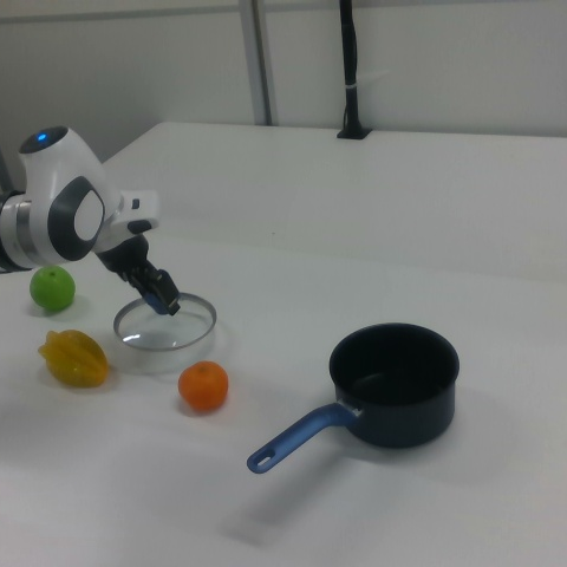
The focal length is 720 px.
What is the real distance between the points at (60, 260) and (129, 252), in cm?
15.3
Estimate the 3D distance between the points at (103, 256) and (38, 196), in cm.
17.4
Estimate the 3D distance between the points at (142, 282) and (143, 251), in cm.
5.7
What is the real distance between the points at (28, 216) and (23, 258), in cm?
5.8
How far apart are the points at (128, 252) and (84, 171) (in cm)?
15.0
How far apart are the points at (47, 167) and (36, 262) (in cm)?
12.3
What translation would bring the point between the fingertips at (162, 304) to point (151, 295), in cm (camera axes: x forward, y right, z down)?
1.9, -2.0, -1.3
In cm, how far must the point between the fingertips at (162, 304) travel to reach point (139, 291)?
4.2
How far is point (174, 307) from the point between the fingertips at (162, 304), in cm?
4.7
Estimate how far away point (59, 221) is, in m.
0.885
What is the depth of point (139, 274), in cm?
108.4
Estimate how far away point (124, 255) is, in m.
1.047
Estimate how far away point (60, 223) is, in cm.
88.5
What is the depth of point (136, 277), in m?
1.095
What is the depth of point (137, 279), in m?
1.096
